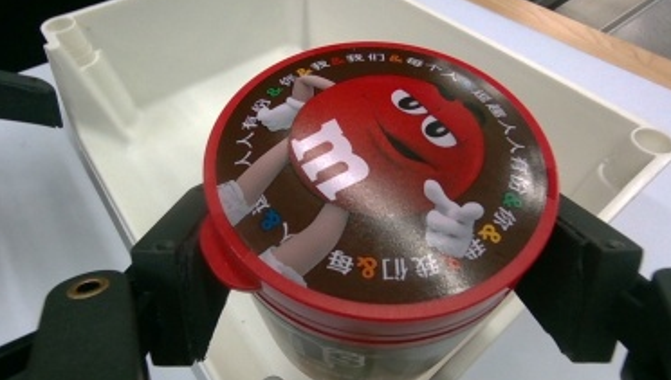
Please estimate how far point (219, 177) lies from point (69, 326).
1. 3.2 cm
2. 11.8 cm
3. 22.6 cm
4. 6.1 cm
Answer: 1
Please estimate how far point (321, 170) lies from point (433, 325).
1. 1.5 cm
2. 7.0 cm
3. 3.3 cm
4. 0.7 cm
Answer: 3
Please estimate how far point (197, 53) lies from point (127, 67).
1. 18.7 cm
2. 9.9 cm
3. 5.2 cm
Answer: 3
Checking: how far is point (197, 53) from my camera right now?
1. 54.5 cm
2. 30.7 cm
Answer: 2
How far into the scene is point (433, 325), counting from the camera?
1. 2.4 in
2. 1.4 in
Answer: 1
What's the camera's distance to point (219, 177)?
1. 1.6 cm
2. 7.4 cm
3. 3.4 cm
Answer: 2
